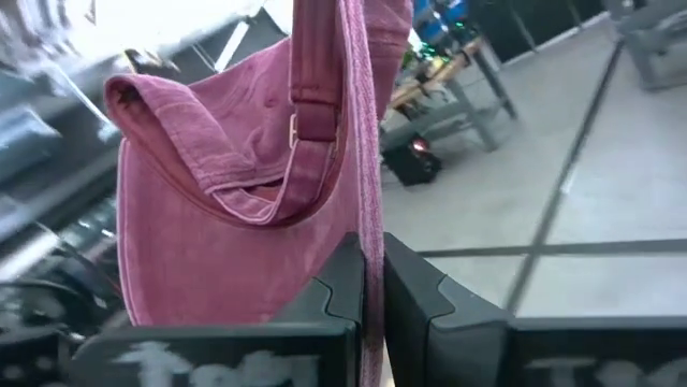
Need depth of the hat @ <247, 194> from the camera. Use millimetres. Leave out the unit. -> 191
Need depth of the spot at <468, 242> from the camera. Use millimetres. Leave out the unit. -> 2419
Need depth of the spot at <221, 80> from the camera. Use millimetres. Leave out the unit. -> 217
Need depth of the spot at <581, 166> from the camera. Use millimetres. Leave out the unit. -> 2276
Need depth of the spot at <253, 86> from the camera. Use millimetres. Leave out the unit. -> 209
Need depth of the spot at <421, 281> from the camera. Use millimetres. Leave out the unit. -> 72
